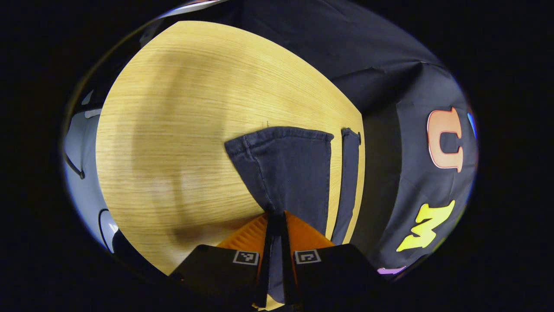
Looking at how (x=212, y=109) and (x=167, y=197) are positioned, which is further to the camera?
(x=212, y=109)

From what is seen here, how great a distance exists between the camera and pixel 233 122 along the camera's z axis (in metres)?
0.12

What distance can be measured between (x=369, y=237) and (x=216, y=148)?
0.79 meters

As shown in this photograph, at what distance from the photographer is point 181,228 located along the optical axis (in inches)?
3.19

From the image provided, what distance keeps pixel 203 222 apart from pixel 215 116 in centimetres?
10.2

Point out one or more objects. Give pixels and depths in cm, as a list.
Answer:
- cuff (281, 134): 14.8 cm
- wooden table (173, 130): 8.1 cm

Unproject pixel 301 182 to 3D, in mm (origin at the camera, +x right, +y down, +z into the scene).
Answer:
(33, 36, 175)

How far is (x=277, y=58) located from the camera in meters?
0.15

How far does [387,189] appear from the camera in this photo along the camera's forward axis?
42.7 cm

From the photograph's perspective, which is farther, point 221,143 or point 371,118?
point 371,118

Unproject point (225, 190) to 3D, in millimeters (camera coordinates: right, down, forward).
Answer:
(-44, 32, 111)

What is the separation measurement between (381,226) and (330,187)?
0.50m

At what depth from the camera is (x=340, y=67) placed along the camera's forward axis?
44.2 cm

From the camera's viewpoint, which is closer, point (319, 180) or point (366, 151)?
point (319, 180)

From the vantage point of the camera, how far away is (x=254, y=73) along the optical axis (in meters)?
0.12

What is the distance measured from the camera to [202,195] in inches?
3.83

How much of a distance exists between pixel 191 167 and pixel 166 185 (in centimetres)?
2.7

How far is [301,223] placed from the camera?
109 mm
